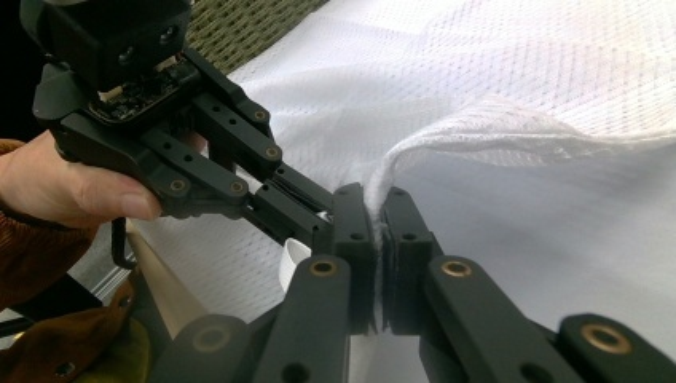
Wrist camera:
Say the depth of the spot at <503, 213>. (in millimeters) About 171 mm.
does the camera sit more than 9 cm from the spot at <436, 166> Yes.
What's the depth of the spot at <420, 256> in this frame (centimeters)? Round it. About 8 cm.
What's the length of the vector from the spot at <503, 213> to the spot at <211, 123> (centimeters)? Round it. About 15 cm.
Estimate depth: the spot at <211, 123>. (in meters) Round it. About 0.16 m.
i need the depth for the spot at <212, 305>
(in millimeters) About 208 mm.
